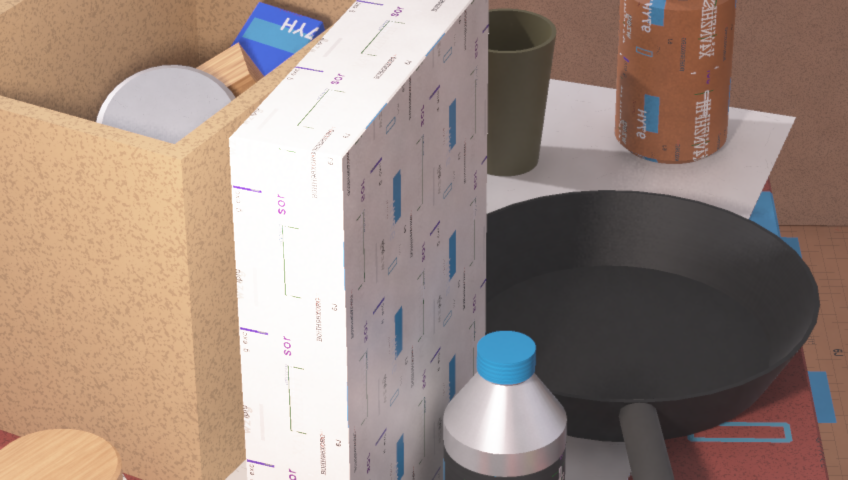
<question>In this picture, how far from the camera is the bottle at (504,418)?</question>
<answer>About 1.23 m</answer>
<question>When you look at this picture and think about how far things are from the camera, which would you say is nearer, point (232,148) or point (591,321)?</question>
<answer>Point (232,148)</answer>
<question>ok so the pan at (646,311) and point (521,2), which one is further away from the camera in this shot</question>
<answer>Point (521,2)</answer>
<question>what is distance of the cup at (517,88) to the camera</question>
<answer>About 1.63 m</answer>
